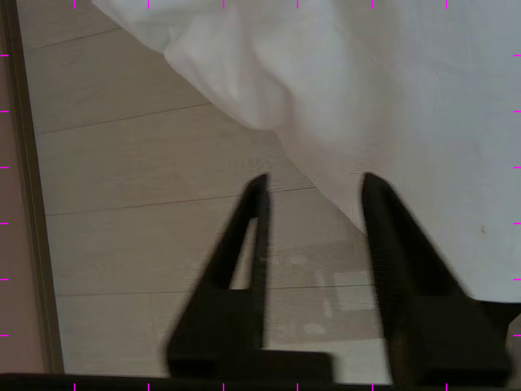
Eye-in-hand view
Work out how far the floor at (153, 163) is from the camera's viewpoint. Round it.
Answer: Close to 0.76 metres.
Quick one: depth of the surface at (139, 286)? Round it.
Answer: Depth: 0.84 metres.
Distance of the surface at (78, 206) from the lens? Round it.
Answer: 0.82 metres or so.
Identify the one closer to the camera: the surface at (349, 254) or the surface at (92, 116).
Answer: The surface at (349, 254) is nearer the lens.
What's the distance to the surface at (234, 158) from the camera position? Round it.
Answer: 0.71 metres.
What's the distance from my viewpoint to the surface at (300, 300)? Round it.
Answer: I'd estimate 0.74 metres.
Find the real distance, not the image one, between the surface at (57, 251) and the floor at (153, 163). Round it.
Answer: Somewhere around 0.34 metres.
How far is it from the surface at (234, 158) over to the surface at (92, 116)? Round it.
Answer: Best guess: 0.34 metres.
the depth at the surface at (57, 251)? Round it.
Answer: Maybe 0.86 metres.
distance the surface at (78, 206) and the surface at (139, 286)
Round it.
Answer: Best guess: 0.23 metres.
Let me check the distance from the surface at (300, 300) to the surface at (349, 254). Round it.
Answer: Roughly 0.15 metres in a straight line.
